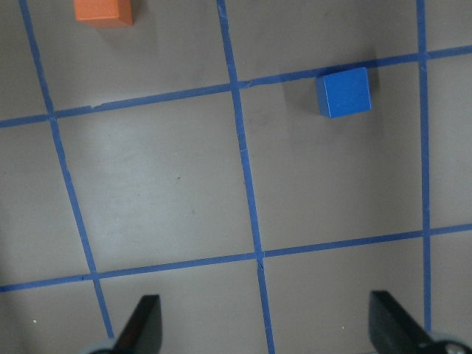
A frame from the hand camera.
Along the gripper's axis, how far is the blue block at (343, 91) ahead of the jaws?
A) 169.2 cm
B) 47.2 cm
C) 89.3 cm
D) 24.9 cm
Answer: D
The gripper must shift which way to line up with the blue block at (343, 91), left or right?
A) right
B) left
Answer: A
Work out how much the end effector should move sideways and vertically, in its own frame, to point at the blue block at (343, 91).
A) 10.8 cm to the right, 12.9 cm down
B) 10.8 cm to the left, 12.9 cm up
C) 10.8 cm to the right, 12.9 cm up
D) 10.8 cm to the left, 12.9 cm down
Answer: C
